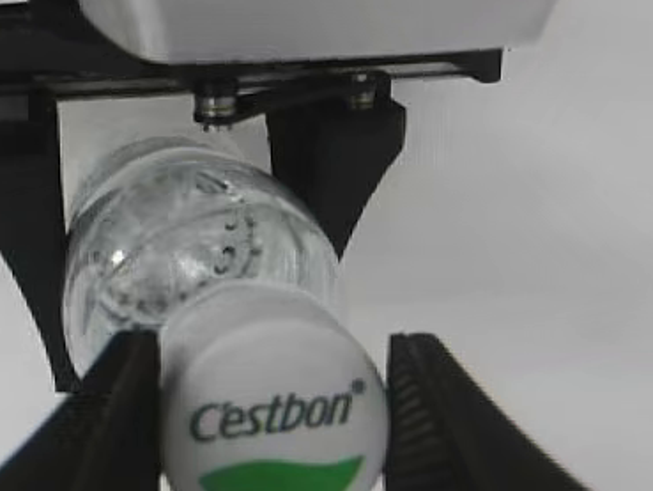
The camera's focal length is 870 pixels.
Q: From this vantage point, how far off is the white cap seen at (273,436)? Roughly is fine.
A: It's 0.11 m away.
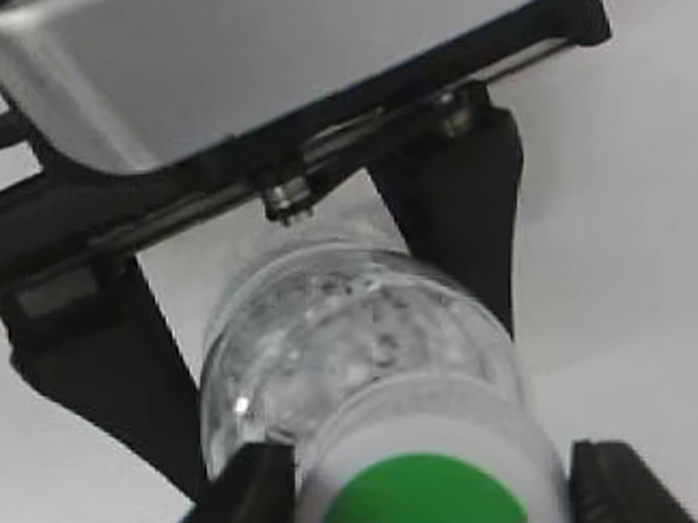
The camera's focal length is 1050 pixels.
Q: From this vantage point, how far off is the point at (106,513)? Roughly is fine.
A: It's 0.30 m away.
